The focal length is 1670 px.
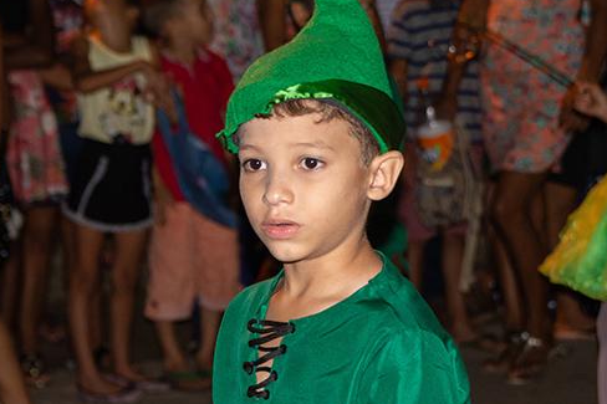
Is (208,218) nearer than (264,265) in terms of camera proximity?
No

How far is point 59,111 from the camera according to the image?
21.8 feet

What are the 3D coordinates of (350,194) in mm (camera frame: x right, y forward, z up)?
(78, 2785, 12)

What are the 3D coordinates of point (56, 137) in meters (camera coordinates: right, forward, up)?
(-0.96, 6.49, 0.25)

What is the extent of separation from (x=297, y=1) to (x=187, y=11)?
109 cm

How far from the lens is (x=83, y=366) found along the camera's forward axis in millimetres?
6508

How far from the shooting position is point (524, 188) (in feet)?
21.9

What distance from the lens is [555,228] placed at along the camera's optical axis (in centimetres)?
719

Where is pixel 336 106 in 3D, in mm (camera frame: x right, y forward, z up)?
(55, 2768, 159)

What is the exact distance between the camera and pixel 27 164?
6438 mm

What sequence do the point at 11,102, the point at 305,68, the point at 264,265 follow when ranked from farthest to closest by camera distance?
the point at 11,102, the point at 264,265, the point at 305,68

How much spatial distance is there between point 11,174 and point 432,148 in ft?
5.54

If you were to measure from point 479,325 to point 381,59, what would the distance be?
4.76m

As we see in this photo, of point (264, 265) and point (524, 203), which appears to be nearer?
point (264, 265)

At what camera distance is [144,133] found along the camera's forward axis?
646 cm

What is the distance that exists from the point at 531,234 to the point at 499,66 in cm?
69

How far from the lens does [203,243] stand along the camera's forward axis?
6.65 m

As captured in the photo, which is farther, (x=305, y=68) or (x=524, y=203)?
(x=524, y=203)

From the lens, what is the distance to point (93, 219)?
6.47m

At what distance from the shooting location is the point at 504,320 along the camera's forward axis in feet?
24.1

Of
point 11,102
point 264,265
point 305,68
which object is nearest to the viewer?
point 305,68

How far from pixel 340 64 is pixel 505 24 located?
4089 mm

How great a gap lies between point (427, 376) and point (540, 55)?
13.5ft
